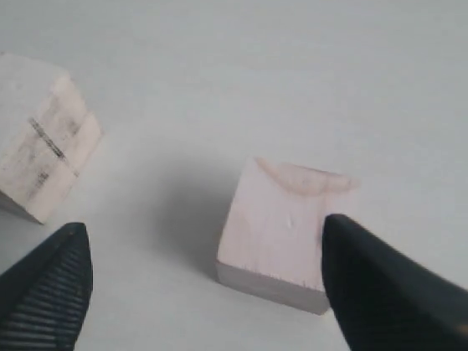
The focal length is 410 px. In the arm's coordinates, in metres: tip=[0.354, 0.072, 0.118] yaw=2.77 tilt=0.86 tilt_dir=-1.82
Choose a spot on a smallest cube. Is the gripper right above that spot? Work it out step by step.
Smallest cube: pixel (270, 250)
Spot straight below the gripper: (229, 305)
Error right in the image: about 0.023 m
Error up in the image: about 0.019 m
Image right, in the arm's axes = (cos(yaw), sin(yaw)) = (cos(2.77), sin(2.77)) = (-0.932, 0.363)
Image up, in the arm's axes = (-sin(yaw), cos(yaw)) = (-0.363, -0.932)
Move = error right * image right + error up * image up = 0.023 * (-0.932, 0.363) + 0.019 * (-0.363, -0.932) = (-0.028, -0.009) m
Goal = tip + move = (0.354, 0.072) + (-0.028, -0.009) = (0.326, 0.063) m
Length of the move = sqrt((-0.028)^2 + (-0.009)^2) = 0.029 m
Lined up (within 0.02 m)? 0.029 >= 0.02, so no
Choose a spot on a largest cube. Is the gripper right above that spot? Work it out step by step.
Largest cube: pixel (17, 133)
Spot straight below the gripper: (229, 305)
Error right in the image: about -0.113 m
Error up in the image: about 0.081 m
Image right, in the arm's axes = (cos(yaw), sin(yaw)) = (cos(2.77), sin(2.77)) = (-0.932, 0.363)
Image up, in the arm's axes = (-sin(yaw), cos(yaw)) = (-0.363, -0.932)
Move = error right * image right + error up * image up = -0.113 * (-0.932, 0.363) + 0.081 * (-0.363, -0.932) = (0.076, -0.117) m
Goal = tip + move = (0.354, 0.072) + (0.076, -0.117) = (0.430, -0.045) m
Length of the move = sqrt(0.076^2 + (-0.117)^2) = 0.140 m
Lined up (within 0.02 m)? 0.140 >= 0.02, so no
